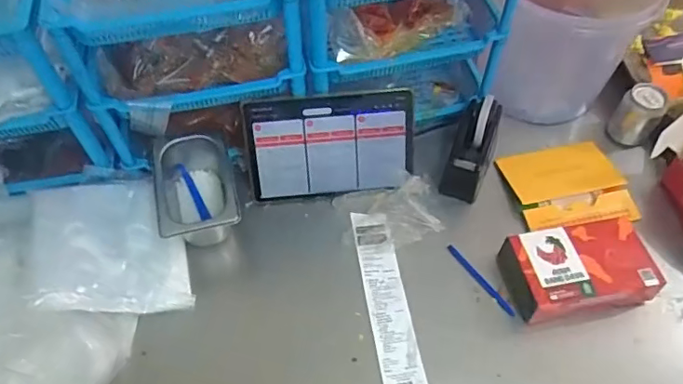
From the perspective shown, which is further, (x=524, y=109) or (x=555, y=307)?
(x=524, y=109)

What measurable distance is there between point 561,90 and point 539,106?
0.05 meters

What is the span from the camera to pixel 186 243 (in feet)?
2.60

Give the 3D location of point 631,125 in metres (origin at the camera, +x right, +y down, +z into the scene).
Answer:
(0.466, -0.106, 0.872)

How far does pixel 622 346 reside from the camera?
2.344 ft

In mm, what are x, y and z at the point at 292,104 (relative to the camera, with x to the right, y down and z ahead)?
(-71, -127, 780)

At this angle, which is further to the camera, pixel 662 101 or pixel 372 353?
pixel 662 101

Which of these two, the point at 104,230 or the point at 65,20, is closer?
the point at 65,20

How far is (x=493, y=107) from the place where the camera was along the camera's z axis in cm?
82.2

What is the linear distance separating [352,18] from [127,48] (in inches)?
13.43

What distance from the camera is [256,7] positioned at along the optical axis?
0.66 metres

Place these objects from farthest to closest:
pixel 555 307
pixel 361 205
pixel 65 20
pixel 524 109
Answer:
1. pixel 524 109
2. pixel 361 205
3. pixel 555 307
4. pixel 65 20

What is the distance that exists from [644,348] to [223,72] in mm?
685

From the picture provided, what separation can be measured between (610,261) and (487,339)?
0.19 m

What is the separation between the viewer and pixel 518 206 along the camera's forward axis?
2.716 feet

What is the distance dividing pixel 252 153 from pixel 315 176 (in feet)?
0.33

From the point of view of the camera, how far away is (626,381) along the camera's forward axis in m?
0.69

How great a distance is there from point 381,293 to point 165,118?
1.277 ft

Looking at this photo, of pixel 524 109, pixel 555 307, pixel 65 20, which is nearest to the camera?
pixel 65 20

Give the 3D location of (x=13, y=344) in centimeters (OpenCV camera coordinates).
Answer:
(-38.2, 17.8, 61.6)

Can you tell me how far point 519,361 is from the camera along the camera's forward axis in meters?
0.71

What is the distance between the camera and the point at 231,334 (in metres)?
0.73

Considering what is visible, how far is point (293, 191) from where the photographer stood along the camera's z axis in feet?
2.74
